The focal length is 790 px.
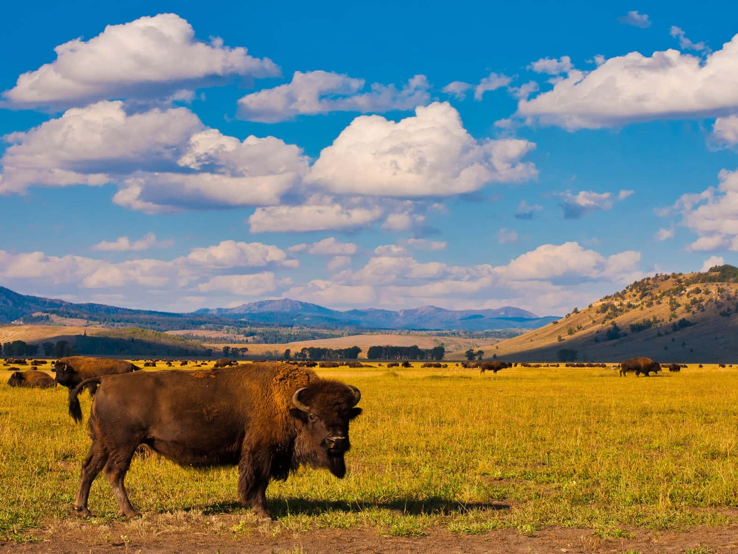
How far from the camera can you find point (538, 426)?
2420cm

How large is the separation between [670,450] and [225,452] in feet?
39.7

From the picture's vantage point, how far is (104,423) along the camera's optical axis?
11989 millimetres

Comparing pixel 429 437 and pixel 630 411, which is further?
pixel 630 411

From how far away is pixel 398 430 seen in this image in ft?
75.2

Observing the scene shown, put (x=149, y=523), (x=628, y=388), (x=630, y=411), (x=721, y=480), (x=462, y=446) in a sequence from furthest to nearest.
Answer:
(x=628, y=388) > (x=630, y=411) > (x=462, y=446) > (x=721, y=480) > (x=149, y=523)

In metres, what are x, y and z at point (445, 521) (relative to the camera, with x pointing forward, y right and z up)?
(11.95, 1.16, -3.72)

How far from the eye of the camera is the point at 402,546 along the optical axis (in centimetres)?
1047

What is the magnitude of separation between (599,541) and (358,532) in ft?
10.9

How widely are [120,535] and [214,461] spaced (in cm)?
187

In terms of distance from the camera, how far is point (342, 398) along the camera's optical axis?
12.1 meters

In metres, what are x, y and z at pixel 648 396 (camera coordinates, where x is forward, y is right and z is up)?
(38.32, 13.53, -5.81)

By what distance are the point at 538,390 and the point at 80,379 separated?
83.0 ft

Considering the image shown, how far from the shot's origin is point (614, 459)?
57.7 feet

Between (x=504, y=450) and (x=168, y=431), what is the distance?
9777 mm

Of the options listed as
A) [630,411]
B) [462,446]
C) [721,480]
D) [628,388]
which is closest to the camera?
[721,480]

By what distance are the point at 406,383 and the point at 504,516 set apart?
1654 inches

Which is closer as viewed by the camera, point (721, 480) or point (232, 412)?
point (232, 412)

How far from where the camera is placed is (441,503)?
43.7ft

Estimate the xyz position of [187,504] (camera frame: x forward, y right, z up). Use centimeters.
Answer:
(1295, -300, -377)

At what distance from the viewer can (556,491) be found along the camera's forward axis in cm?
1445

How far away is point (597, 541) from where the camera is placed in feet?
34.9
